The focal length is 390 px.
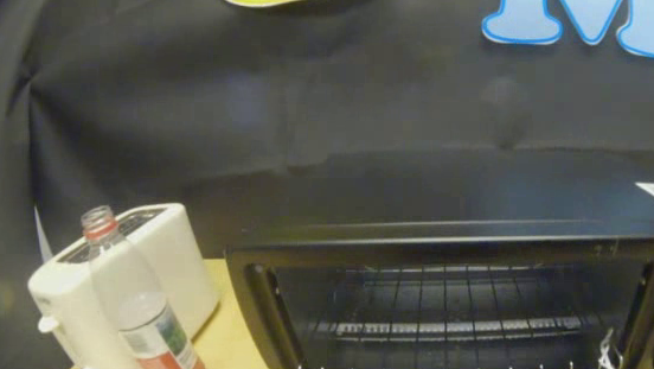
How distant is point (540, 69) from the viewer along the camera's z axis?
47.9 centimetres

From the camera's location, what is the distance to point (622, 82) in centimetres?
43.1

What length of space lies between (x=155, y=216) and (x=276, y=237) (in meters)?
0.311

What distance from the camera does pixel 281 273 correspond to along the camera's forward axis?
0.849 ft

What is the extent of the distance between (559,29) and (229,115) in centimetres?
52.5

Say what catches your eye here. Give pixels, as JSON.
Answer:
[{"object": "black oven", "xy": [483, 292]}]

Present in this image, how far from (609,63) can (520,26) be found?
0.150 meters

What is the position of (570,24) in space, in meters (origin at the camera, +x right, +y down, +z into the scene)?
(0.330, -0.301, 0.445)

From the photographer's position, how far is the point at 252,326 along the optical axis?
25.8cm

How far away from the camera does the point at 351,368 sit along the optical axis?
32.1cm

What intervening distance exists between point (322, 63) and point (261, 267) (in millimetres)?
407

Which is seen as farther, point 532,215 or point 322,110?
point 322,110

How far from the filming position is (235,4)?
54.4 cm

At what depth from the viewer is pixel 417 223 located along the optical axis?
0.735ft

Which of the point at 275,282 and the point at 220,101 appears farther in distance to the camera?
the point at 220,101

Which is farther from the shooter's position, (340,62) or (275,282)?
(340,62)

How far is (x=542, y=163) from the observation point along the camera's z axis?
34.1 cm

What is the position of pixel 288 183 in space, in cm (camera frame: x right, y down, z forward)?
(-6.3, -0.4, 61.1)
